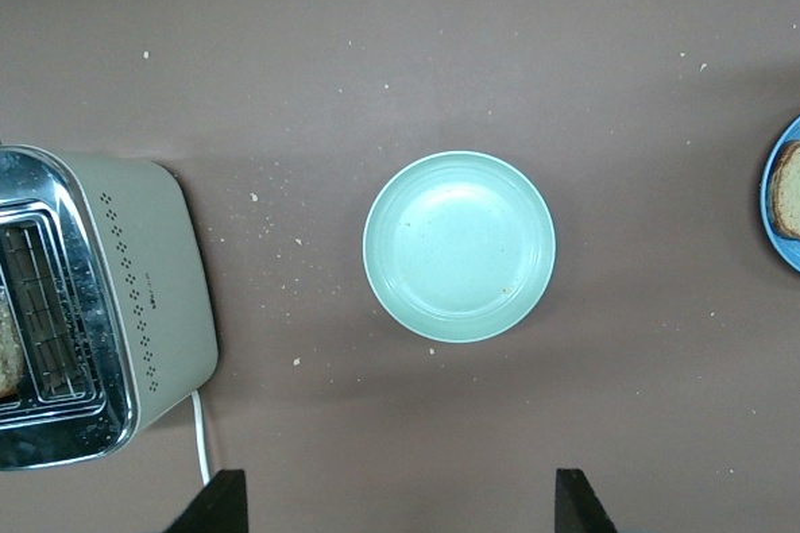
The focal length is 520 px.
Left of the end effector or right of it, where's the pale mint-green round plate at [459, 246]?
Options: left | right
right
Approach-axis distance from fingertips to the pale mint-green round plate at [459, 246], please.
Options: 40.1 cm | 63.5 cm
40.1 cm
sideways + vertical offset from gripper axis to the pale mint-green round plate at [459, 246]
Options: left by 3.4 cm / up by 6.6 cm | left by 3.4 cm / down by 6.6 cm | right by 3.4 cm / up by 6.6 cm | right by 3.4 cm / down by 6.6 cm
right by 3.4 cm / up by 6.6 cm
